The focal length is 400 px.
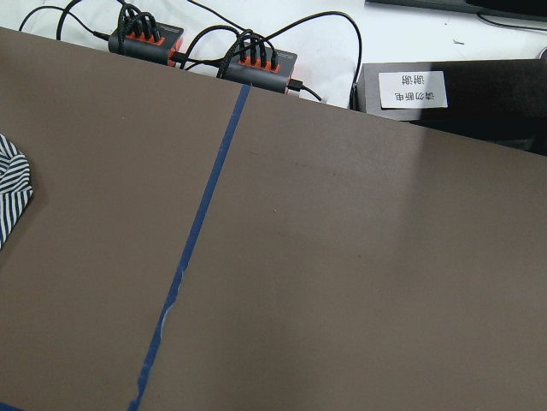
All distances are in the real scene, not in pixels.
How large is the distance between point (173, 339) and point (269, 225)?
150 millimetres

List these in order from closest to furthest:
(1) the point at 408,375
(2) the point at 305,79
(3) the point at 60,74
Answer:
1. (1) the point at 408,375
2. (3) the point at 60,74
3. (2) the point at 305,79

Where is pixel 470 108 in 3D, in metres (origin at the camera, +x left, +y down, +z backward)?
(-0.240, -0.117, -0.483)

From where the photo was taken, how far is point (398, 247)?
411 mm

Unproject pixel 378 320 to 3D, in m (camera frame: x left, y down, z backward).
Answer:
(-0.103, 0.116, -0.394)

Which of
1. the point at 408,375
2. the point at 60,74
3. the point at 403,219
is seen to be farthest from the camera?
the point at 60,74

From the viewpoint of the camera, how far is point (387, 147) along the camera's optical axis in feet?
1.437

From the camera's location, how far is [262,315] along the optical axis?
1.312 feet

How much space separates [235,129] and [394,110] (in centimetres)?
19.8

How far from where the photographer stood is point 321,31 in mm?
593

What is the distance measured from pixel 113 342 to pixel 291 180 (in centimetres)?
24.8

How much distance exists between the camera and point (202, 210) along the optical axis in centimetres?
42.9

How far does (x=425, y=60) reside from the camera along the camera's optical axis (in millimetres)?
575

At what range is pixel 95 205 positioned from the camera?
43.7 cm

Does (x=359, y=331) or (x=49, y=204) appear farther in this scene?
(x=49, y=204)

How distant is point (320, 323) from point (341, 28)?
43.3cm

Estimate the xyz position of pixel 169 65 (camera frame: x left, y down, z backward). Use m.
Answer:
(0.151, -0.199, -0.568)

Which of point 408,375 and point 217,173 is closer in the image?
point 408,375

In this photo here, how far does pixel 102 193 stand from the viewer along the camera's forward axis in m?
0.440

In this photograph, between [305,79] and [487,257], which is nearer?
[487,257]

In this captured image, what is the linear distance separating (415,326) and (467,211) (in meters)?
0.133

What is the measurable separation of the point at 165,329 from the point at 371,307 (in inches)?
8.24

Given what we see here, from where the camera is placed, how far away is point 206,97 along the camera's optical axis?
461 mm
